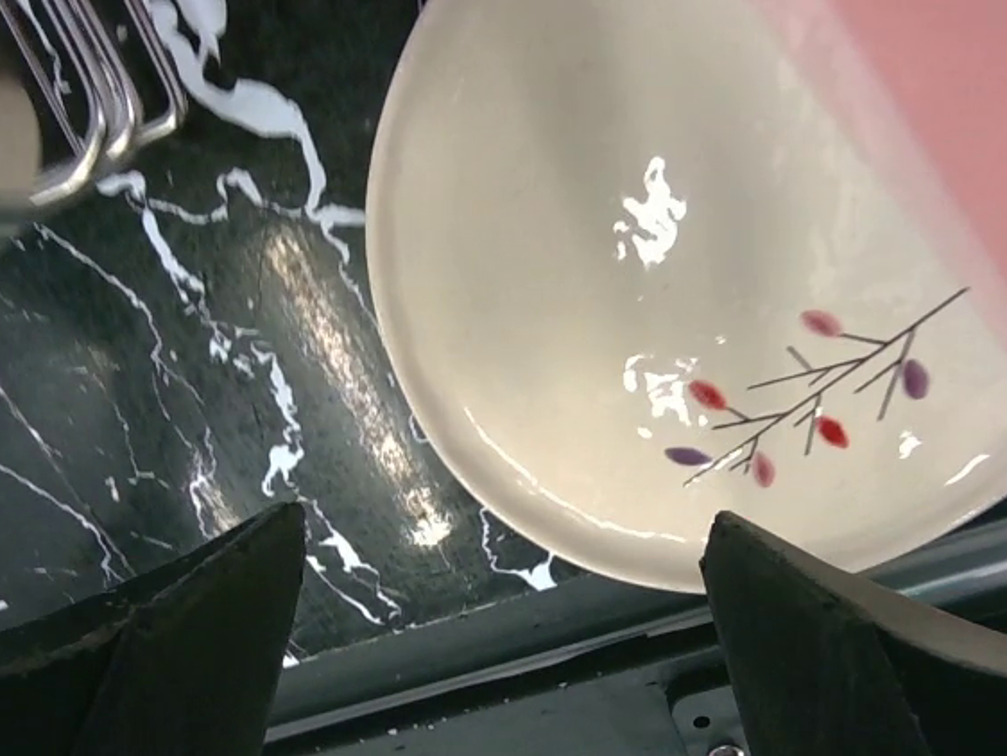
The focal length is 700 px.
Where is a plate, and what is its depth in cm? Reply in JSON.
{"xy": [665, 314], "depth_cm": 19.8}
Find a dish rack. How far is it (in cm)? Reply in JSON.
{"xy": [47, 90], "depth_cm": 18.7}
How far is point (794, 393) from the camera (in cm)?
20.5
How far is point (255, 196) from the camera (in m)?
0.20
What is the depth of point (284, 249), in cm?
20.2
